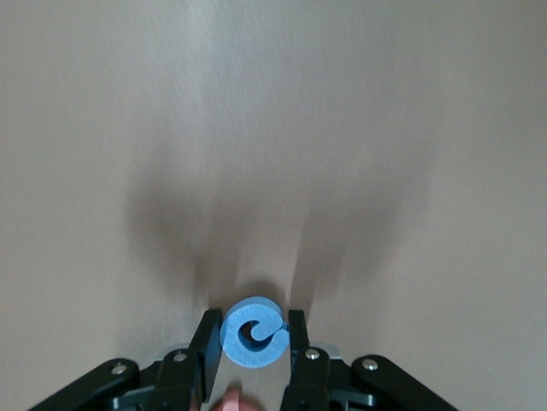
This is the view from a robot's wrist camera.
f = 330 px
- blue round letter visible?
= Yes
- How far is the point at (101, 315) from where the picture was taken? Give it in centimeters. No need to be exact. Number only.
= 16
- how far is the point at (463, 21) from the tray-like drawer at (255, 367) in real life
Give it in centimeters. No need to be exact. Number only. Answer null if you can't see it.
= null
